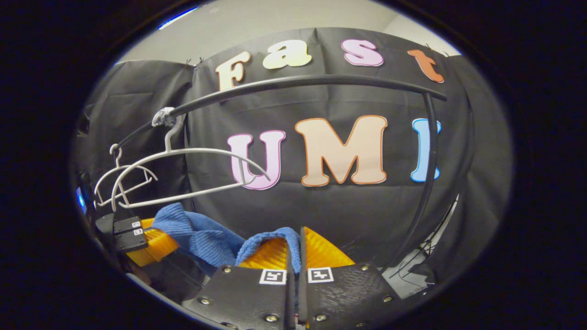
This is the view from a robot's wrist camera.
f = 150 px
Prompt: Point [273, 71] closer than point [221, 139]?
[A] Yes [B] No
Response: [A]

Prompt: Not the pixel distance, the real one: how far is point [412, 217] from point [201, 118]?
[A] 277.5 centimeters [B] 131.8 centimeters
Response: [B]

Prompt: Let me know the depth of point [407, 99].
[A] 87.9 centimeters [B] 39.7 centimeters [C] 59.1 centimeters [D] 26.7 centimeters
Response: [B]

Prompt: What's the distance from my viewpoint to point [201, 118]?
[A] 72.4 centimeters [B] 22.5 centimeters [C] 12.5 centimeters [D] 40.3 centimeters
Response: [A]

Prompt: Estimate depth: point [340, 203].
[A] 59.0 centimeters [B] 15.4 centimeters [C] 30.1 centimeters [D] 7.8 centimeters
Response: [A]

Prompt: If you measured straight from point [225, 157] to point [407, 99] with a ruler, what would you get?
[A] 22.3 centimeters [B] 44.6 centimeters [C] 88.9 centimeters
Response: [C]

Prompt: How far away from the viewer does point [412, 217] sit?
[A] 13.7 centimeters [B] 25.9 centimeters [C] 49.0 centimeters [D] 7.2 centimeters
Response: [C]

